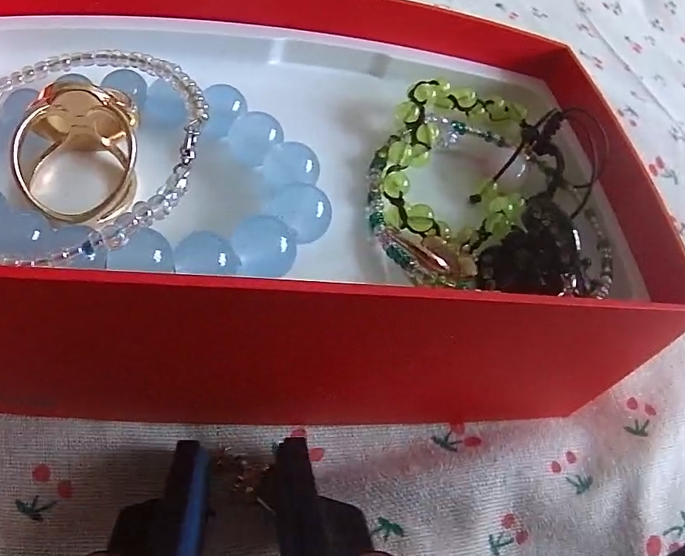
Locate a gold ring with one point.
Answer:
(74,152)

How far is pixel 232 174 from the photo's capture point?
110 millimetres

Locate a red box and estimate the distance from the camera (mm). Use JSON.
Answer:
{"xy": [216, 344], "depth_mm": 88}

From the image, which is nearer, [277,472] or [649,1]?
[277,472]

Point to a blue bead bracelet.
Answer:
(248, 190)

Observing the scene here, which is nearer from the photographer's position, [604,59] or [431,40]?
[431,40]

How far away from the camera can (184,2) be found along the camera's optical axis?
0.128m

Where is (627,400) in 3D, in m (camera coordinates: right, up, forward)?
(0.086, -0.035, 0.152)

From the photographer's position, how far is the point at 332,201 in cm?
12.0

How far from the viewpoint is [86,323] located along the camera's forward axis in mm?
78

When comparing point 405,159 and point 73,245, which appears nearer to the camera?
point 73,245

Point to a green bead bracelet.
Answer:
(434,152)

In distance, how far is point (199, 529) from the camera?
0.087m

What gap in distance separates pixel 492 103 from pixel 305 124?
5.5 cm

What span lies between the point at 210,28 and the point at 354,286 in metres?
0.089

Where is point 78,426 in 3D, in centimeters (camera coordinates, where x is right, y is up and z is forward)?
(-5.6, -3.2, 11.0)

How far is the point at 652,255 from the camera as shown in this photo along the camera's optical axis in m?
0.123

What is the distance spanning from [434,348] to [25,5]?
12.7cm

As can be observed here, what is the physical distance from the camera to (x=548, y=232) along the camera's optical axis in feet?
0.386

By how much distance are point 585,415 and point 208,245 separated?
11.4cm

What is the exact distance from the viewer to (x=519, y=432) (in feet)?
0.455
